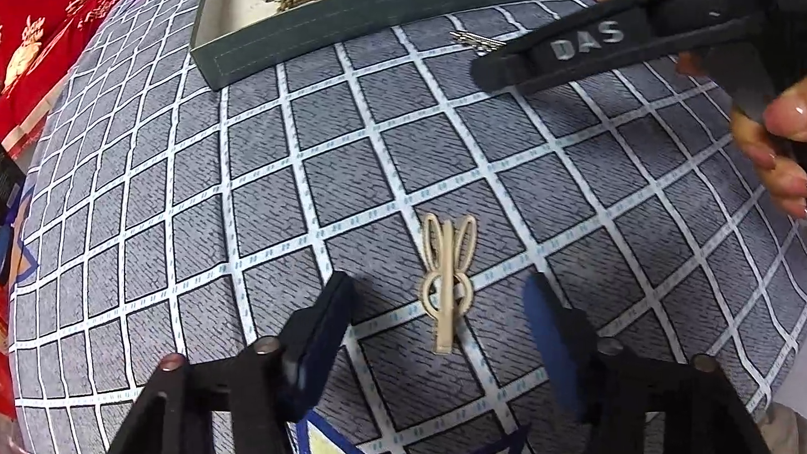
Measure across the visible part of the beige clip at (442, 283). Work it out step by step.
True size ≈ 1.9 cm
Edges: (421, 283), (471, 285)
Size in the image = √((471 - 421)² + (285 - 283)²) = 50 px
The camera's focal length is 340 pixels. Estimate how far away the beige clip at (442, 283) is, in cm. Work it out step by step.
Depth = focal length · true size / size in the image = 340 · 1.9 / 50 = 12.9 cm
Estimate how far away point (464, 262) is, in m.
0.130
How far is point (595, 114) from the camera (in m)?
0.173
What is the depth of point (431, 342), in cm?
11.5
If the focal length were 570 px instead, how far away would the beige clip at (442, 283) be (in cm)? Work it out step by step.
Depth = focal length · true size / size in the image = 570 · 1.9 / 50 = 21.7 cm
